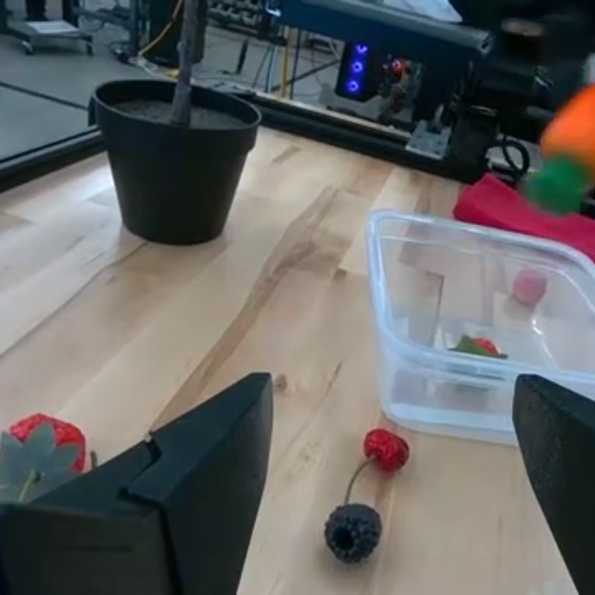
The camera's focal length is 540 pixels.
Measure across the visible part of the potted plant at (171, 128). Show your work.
True size ≈ 11.7 cm
Endpoints: (106, 147), (251, 106)
Size in pixels = √((251 - 106)² + (147 - 106)²) = 151 px
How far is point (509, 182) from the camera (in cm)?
72.4
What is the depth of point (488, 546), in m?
0.247
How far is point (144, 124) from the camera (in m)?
0.352
